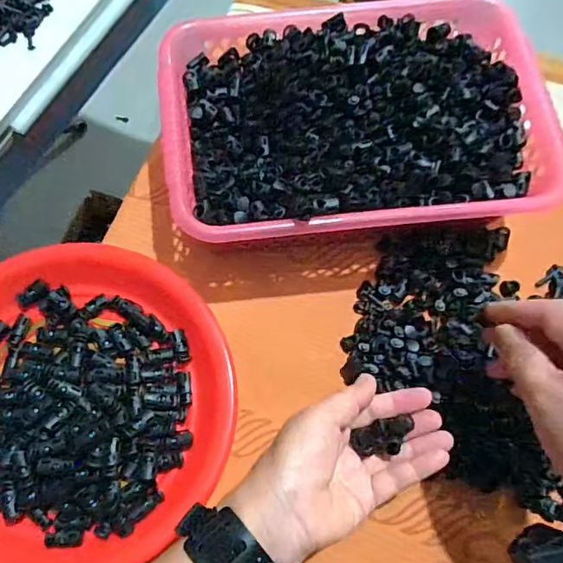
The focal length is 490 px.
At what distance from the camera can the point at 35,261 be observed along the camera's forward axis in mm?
388

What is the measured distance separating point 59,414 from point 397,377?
0.877 feet

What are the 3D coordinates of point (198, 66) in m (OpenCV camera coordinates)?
(-0.081, -0.186, 0.467)

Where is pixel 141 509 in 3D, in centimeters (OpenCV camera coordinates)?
(-10.2, 16.7, 32.2)

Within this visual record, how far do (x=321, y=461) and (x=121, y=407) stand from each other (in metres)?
0.152

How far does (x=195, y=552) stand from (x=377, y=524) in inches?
6.59

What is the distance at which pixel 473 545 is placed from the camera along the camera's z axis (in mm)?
370

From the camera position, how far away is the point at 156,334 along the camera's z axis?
0.382m

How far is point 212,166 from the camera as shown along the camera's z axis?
0.431m

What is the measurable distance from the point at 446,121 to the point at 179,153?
0.219 metres

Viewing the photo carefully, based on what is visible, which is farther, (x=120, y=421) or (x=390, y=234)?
(x=390, y=234)

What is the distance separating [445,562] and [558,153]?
32.6cm

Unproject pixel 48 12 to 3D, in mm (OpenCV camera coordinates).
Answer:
(-244, -269, 517)

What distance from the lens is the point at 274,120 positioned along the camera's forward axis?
0.444 meters

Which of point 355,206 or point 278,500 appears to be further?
point 355,206

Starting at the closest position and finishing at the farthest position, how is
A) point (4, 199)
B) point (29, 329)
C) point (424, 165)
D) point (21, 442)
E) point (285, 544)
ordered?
point (285, 544) → point (21, 442) → point (29, 329) → point (424, 165) → point (4, 199)

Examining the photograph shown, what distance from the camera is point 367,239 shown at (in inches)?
18.08

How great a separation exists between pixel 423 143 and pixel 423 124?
17 millimetres

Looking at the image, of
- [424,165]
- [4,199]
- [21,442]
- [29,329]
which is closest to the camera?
[21,442]

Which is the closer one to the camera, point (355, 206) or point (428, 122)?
point (355, 206)

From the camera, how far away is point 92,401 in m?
0.335

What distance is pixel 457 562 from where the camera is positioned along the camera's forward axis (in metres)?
0.364

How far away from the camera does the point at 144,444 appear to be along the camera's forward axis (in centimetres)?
33.6
